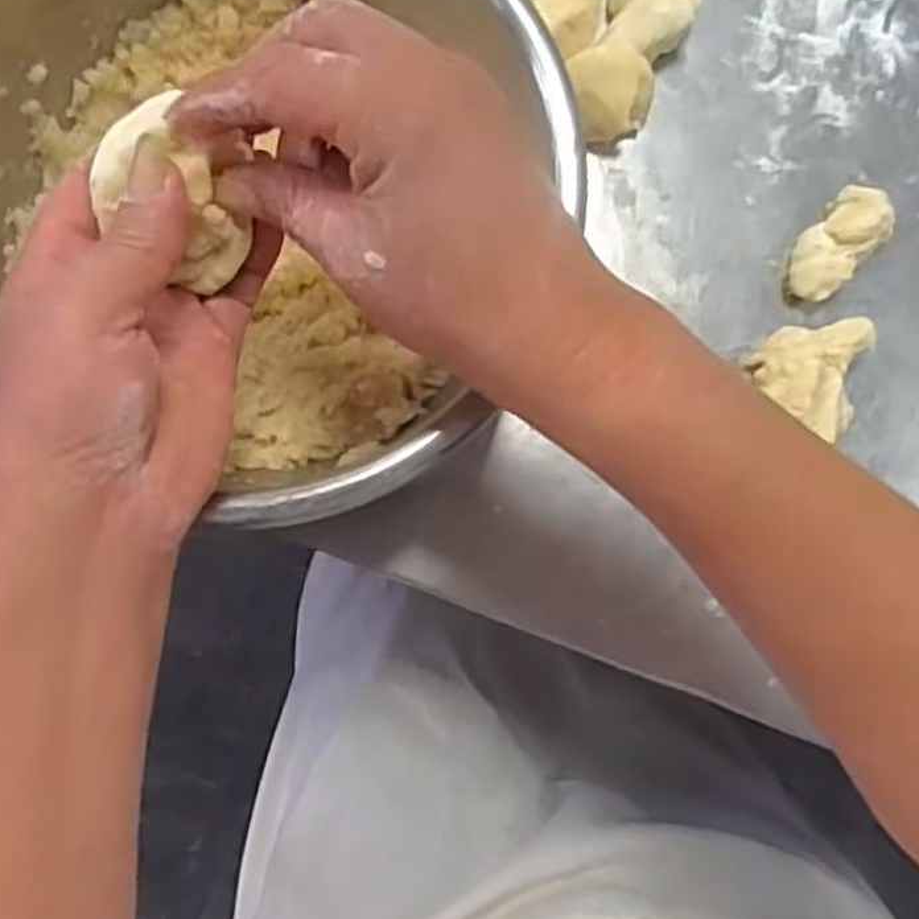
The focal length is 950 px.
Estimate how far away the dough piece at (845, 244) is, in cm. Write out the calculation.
Edges: (886, 192), (787, 298)
True size ≈ 6.8 cm
Size in pixels = √((886 - 787)² + (298 - 192)²) = 145 px
Depth = focal length · true size / size in pixels = 950 · 6.8 / 145 = 44.6 cm
